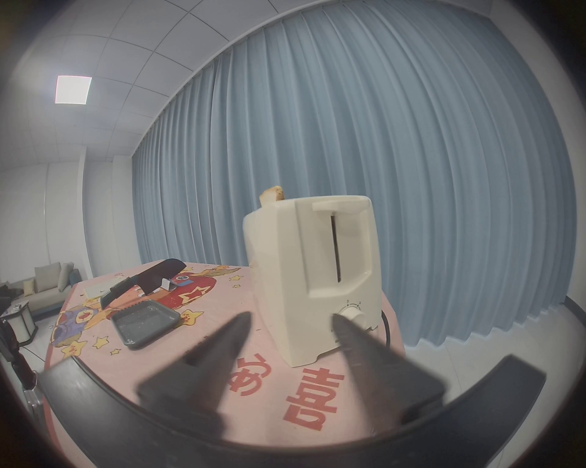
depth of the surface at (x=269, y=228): 5.1 inches
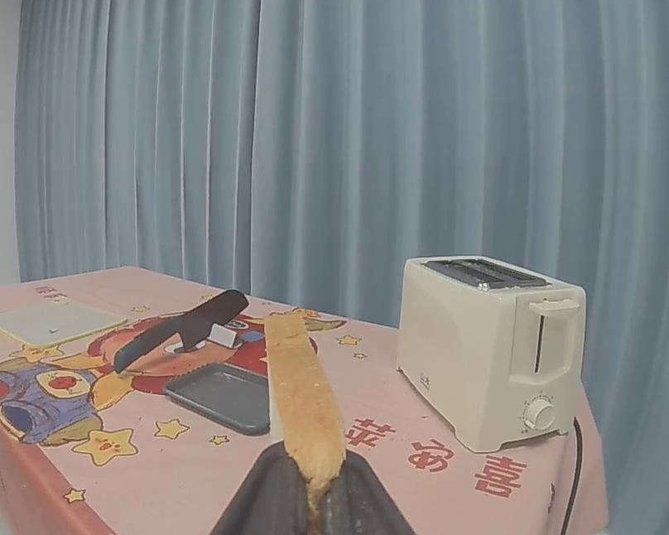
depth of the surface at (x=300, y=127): 55.0 inches
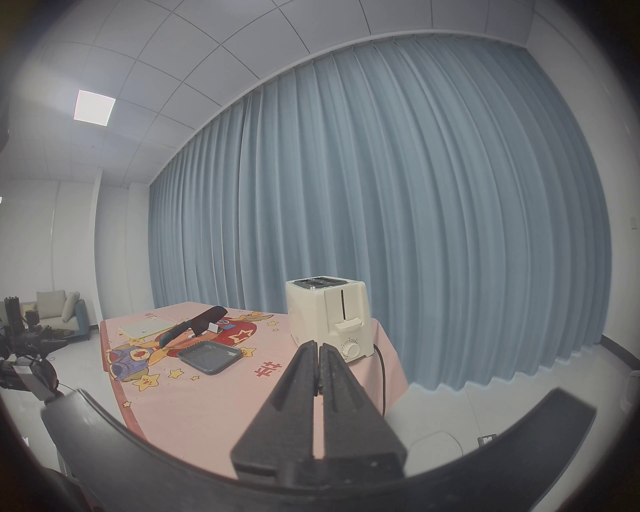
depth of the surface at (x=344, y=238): 42.8 inches
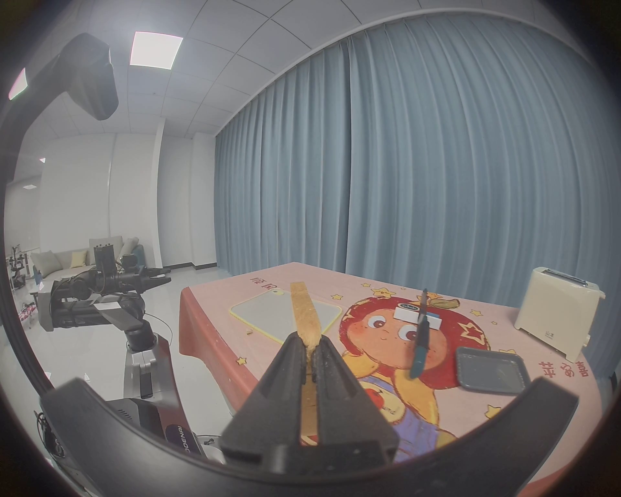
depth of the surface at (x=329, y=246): 54.2 inches
